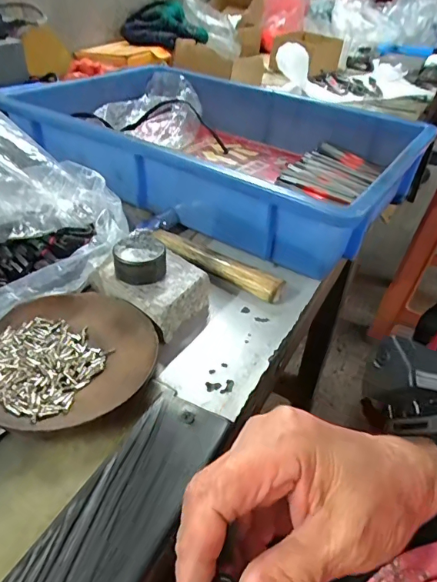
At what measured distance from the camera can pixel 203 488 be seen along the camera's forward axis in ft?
0.517

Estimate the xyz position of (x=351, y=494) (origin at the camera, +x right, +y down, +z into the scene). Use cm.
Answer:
(5.1, 7.8, 16.8)

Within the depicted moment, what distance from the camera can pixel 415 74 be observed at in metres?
1.118

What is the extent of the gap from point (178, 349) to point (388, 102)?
84.3cm

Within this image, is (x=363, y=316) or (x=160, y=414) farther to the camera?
(x=363, y=316)

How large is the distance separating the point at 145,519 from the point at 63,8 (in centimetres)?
93.9

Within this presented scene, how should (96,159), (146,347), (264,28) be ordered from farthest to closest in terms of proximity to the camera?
(264,28) → (96,159) → (146,347)

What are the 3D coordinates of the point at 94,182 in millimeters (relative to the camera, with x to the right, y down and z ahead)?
(-104, -91, 371)

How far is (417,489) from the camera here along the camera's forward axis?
0.604ft

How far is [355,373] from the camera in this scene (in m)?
1.195

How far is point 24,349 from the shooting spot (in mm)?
282

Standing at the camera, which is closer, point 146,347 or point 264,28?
point 146,347

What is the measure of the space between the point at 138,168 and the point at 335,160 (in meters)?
0.259

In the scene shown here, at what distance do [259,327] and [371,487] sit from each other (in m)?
0.174

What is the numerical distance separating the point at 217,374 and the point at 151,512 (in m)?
0.102

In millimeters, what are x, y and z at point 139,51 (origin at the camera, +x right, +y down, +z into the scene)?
(-145, -439, 817)

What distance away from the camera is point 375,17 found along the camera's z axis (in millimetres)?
1218

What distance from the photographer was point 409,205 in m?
1.962

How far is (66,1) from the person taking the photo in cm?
83.3

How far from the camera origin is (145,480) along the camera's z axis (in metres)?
0.225

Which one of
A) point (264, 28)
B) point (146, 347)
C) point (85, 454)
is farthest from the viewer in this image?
point (264, 28)

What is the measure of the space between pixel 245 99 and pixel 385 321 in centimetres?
92.1

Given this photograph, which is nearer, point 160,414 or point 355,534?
point 355,534
